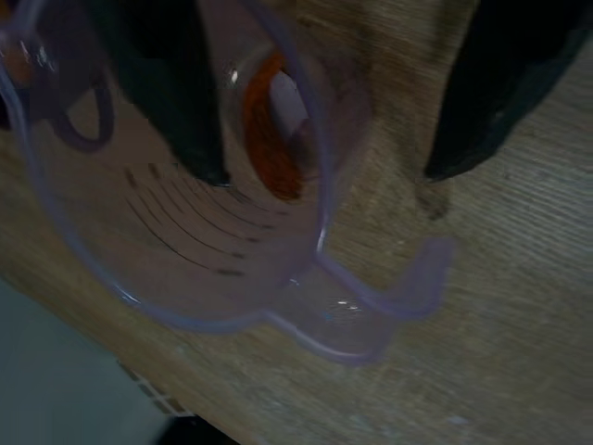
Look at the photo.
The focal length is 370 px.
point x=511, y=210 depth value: 16.5 cm
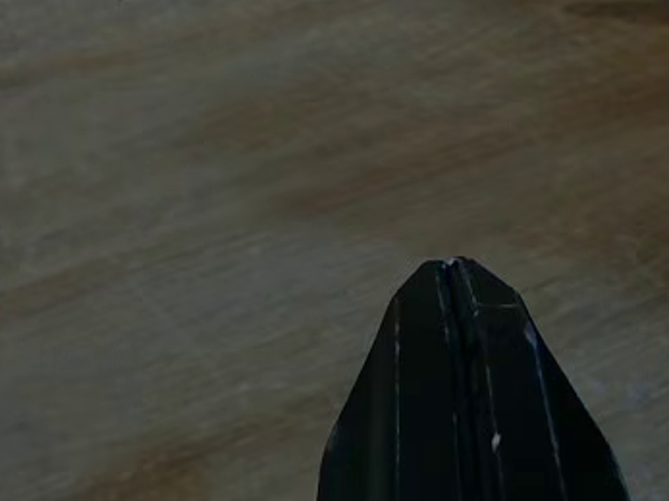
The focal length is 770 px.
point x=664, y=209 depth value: 25.0 cm
